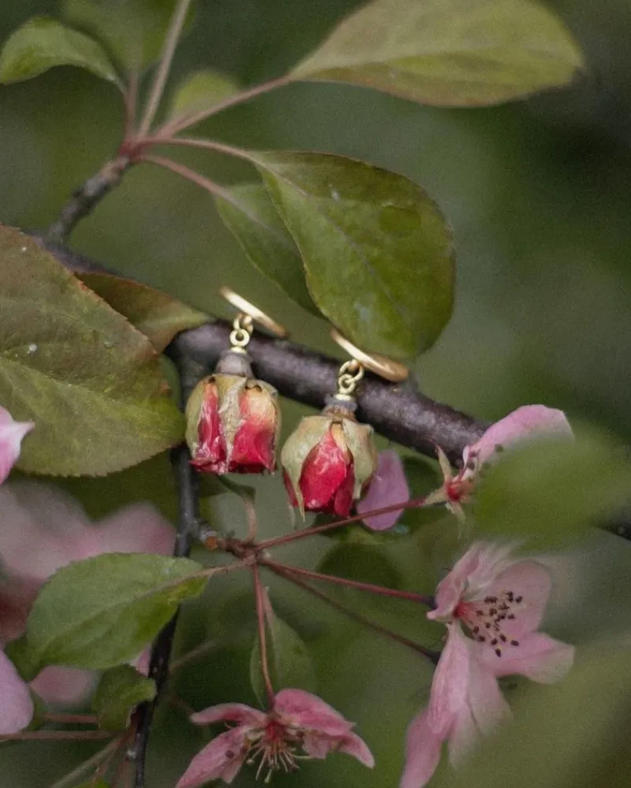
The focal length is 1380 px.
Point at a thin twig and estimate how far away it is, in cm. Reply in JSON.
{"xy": [350, 583], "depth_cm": 20.6}
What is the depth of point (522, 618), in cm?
21.8
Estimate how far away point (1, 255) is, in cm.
20.1
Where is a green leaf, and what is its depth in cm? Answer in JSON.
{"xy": [365, 247], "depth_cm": 21.3}
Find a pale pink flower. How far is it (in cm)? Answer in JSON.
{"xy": [491, 446], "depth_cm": 19.7}
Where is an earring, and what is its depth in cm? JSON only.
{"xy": [336, 440], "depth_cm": 20.3}
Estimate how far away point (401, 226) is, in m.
0.214
